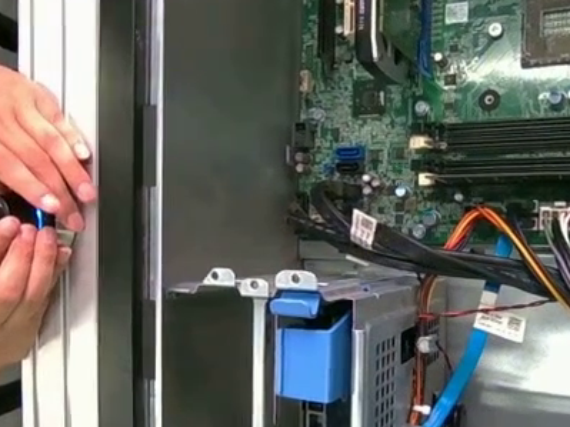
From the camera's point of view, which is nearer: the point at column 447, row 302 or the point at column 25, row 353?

The point at column 447, row 302

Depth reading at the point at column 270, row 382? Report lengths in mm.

About 219 millimetres

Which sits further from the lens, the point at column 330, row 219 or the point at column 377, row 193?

The point at column 377, row 193

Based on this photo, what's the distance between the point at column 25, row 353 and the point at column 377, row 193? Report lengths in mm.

About 362 millimetres

